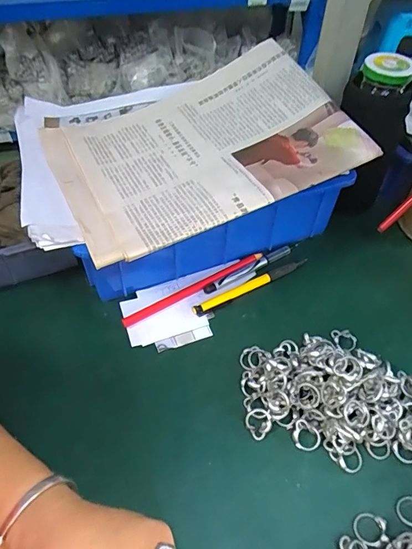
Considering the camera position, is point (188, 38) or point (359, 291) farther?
point (188, 38)

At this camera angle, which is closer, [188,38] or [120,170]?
[120,170]

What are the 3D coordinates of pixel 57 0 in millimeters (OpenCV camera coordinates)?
(-756, -1395, 2099)

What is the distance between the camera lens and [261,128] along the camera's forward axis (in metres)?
0.413

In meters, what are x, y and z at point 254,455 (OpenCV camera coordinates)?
(0.038, 0.142, 0.322)

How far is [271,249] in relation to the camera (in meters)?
0.455

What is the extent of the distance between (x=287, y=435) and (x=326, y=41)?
0.379 meters

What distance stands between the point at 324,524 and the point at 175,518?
0.345 ft

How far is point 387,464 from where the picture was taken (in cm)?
32.0

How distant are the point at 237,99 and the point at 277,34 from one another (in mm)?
1599

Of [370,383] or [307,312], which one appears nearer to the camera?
[370,383]

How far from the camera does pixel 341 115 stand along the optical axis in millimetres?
401

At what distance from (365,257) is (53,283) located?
342 mm

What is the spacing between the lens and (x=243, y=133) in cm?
41.3

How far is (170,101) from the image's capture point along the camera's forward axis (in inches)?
17.97

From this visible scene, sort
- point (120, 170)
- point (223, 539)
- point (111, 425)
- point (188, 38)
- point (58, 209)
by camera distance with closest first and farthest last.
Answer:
point (223, 539), point (111, 425), point (58, 209), point (120, 170), point (188, 38)

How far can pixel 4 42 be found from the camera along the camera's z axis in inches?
84.89

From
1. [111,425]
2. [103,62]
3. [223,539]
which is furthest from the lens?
[103,62]

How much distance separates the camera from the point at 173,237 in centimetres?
33.8

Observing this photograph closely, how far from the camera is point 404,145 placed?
46.3cm

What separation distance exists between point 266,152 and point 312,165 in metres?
0.046

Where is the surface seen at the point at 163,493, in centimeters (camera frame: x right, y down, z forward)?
(-3.1, 16.0, 30.1)

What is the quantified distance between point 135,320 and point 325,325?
0.184 meters
